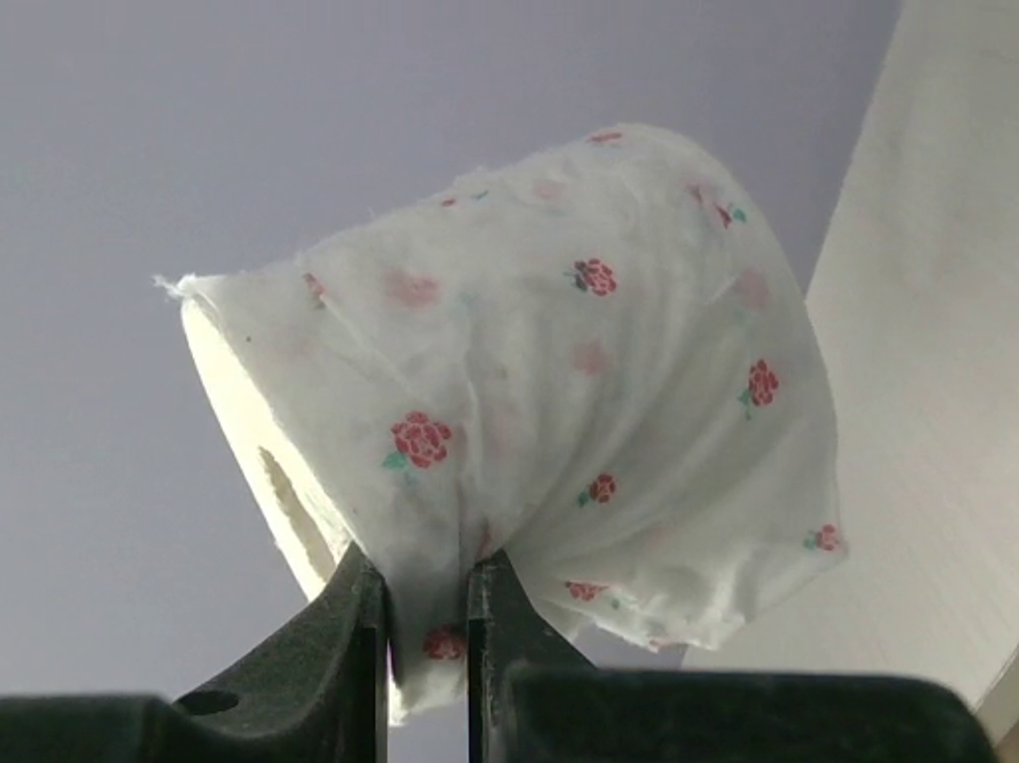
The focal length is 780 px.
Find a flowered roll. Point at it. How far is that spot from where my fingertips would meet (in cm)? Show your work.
Where the fingertips would meet: pixel (457, 559), depth ≈ 14.9 cm
Flowered roll: pixel (559, 398), depth ≈ 13.7 cm
Forward = object depth - fingertip depth = 13.7 - 14.9 = -1.2 cm
Right of the fingertips ≈ 1.8 cm
Down from the fingertips ≈ -3.0 cm
Distance = √(forward² + right² + down²) = √((-1.2)² + 1.8² + (-3.0)²) = 3.7 cm
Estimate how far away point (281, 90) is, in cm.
42.0
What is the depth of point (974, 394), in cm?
24.3
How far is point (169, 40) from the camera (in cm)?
41.1
